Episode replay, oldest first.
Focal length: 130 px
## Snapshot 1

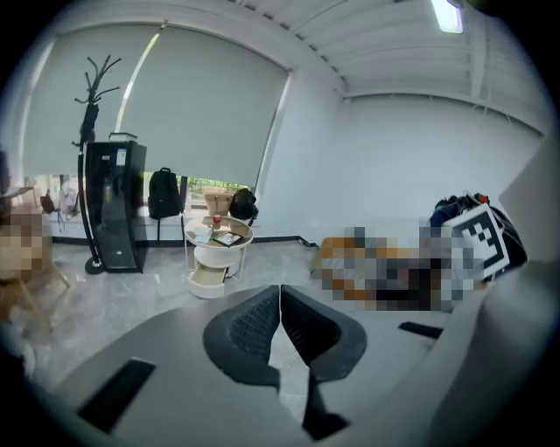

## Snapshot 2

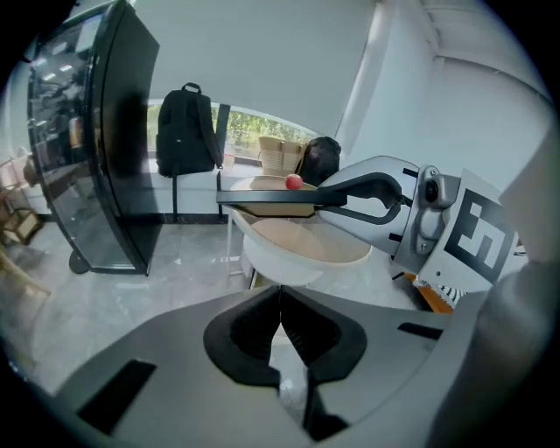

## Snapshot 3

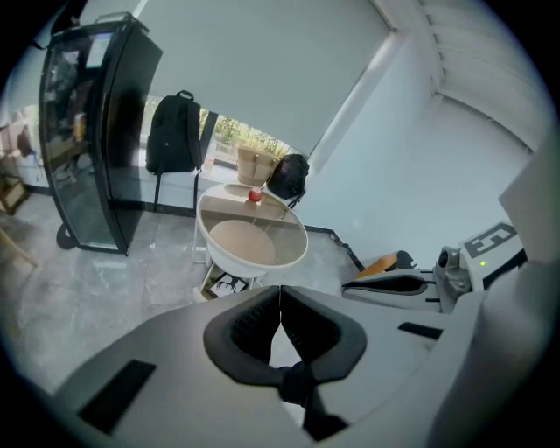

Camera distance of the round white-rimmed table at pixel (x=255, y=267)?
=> Approx. 0.49 m.
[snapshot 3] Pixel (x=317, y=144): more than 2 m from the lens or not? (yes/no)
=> No.
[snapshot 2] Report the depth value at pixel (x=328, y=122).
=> Approx. 0.97 m.
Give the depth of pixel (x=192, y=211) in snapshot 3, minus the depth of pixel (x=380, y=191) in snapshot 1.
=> -0.55 m.
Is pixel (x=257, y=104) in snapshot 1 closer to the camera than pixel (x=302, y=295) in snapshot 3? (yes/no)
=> No.
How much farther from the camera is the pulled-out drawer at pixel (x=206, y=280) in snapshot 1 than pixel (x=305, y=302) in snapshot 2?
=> 0.90 m.
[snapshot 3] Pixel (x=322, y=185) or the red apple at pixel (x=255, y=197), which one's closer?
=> The red apple at pixel (x=255, y=197).
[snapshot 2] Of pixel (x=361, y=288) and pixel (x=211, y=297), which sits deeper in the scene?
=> Pixel (x=361, y=288).
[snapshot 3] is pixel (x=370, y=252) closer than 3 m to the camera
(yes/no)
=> Yes.
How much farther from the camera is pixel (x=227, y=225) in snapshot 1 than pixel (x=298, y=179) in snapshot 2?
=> 0.71 m.
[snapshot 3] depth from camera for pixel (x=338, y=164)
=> Approx. 1.21 m.
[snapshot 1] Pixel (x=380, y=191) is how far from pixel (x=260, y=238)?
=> Approx. 1.89 m.
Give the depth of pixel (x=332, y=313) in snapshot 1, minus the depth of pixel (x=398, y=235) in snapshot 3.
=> -1.34 m.
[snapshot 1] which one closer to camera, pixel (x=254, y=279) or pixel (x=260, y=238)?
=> Pixel (x=254, y=279).
